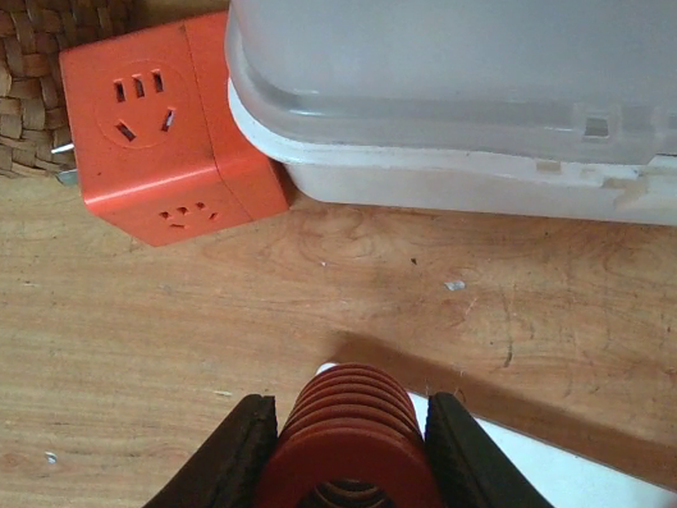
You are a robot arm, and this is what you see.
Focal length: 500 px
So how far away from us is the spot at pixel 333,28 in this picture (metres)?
Around 0.106 m
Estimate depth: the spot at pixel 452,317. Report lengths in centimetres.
Around 20.0 cm
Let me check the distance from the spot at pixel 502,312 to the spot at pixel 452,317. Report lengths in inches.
Around 0.8 in
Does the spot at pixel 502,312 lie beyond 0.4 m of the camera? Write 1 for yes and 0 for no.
0
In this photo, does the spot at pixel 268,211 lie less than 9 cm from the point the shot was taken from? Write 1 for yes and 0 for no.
0
